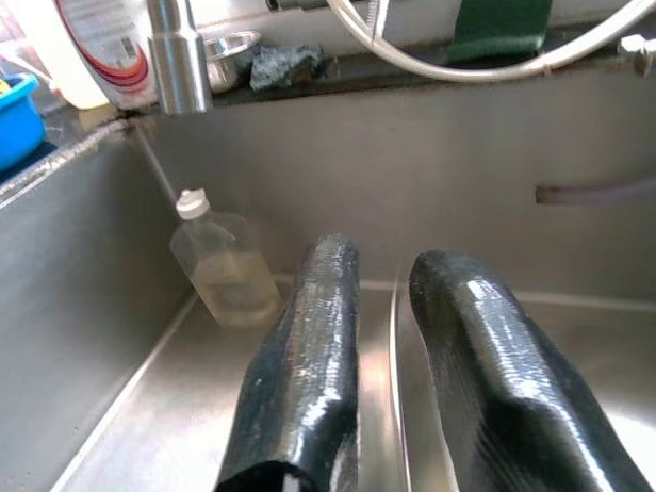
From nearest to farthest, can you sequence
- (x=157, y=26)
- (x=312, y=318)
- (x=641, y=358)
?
1. (x=312, y=318)
2. (x=157, y=26)
3. (x=641, y=358)

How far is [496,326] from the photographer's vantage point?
6.4 cm

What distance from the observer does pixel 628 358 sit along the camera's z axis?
1.176 feet

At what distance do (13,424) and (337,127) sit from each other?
1.173ft

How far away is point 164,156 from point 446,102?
290mm

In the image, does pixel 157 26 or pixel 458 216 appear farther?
pixel 458 216

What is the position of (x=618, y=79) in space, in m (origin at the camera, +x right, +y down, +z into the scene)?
(0.186, -0.107, 0.276)

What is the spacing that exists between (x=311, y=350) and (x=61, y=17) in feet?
1.477

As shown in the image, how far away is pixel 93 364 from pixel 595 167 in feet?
1.524

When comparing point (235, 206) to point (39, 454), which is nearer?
point (39, 454)

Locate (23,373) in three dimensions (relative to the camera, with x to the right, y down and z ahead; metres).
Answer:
(-0.249, 0.104, 0.350)

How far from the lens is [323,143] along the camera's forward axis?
1.243 ft

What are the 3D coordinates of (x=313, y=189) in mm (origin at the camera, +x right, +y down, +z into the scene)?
(-14, -55, 417)

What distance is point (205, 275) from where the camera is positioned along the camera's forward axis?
44.4cm

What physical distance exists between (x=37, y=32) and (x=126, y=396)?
1.245 ft

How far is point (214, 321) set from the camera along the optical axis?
1.663 ft

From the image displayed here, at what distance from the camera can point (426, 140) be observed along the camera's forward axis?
34.6 centimetres

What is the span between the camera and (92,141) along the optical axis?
15.59 inches

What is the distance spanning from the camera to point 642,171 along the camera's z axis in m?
0.307

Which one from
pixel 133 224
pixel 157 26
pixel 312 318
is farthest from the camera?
pixel 133 224

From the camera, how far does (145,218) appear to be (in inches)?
17.93

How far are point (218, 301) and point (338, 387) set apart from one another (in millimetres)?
437
